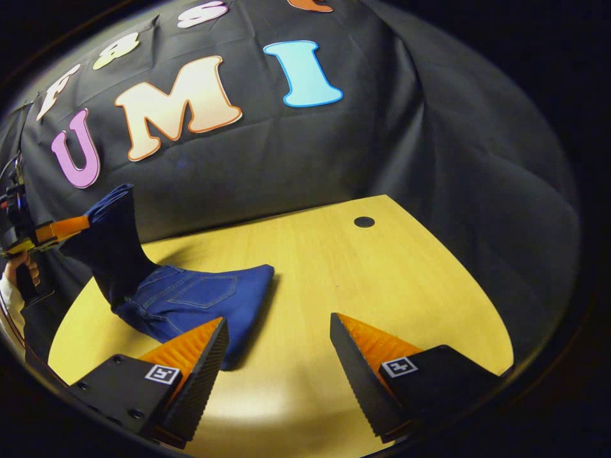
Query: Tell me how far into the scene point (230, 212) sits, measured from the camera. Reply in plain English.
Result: 59.7cm or so.
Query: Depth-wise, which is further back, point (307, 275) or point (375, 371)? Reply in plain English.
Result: The farther one is point (307, 275).
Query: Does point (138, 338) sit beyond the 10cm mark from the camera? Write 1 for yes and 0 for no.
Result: 1
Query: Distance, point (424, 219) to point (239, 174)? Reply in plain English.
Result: It's about 79.2cm.
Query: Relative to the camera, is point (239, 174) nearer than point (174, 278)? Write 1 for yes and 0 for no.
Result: 0
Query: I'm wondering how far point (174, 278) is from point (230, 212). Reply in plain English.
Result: Best guess: 29.3cm.
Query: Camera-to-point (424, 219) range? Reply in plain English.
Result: Maybe 82.7cm.
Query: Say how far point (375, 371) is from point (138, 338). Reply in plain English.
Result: About 42.7cm, straight-line.
